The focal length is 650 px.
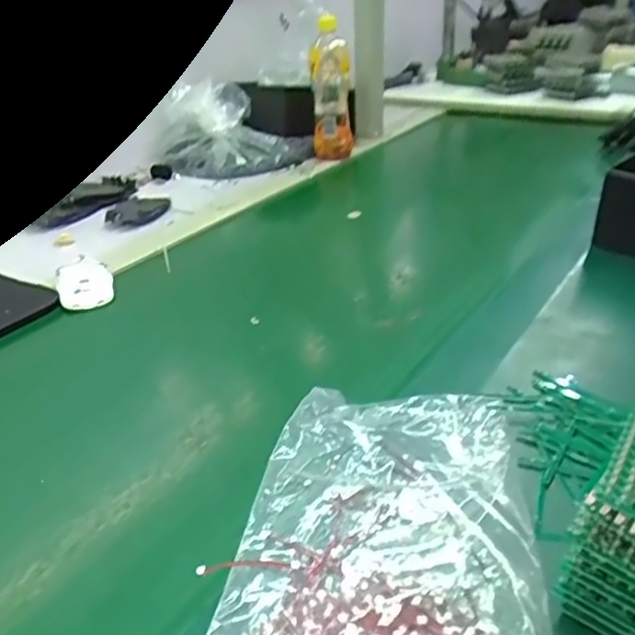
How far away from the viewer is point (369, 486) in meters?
0.420

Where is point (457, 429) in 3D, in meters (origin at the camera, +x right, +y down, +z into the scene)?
(0.100, 0.080, 0.465)

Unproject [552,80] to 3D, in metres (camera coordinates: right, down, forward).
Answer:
(0.498, -0.502, 1.392)

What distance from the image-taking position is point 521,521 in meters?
0.393

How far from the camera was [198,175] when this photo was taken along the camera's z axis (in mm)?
1080

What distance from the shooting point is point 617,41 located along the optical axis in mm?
1529

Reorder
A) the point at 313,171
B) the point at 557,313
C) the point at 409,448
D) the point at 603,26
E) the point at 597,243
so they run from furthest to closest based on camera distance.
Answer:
the point at 603,26 → the point at 313,171 → the point at 597,243 → the point at 557,313 → the point at 409,448

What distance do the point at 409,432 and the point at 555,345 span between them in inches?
7.43

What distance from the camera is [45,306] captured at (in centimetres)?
69.5

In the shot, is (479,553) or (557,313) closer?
(479,553)

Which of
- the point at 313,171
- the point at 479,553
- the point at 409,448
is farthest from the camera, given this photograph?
the point at 313,171

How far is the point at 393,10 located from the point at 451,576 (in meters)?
1.709

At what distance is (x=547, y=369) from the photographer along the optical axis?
1.758 ft

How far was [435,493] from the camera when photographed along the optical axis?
41.8 centimetres

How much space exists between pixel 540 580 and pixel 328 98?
0.902m

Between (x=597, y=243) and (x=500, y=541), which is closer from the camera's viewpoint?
(x=500, y=541)

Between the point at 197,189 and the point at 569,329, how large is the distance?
26.19 inches

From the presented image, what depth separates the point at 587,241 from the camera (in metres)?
0.709

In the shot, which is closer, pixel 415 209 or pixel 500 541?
pixel 500 541

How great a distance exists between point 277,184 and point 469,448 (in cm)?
70.9

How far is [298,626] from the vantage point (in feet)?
1.107

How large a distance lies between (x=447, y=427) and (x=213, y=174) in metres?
0.740

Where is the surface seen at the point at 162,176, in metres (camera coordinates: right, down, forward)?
(-0.257, -0.233, 1.078)
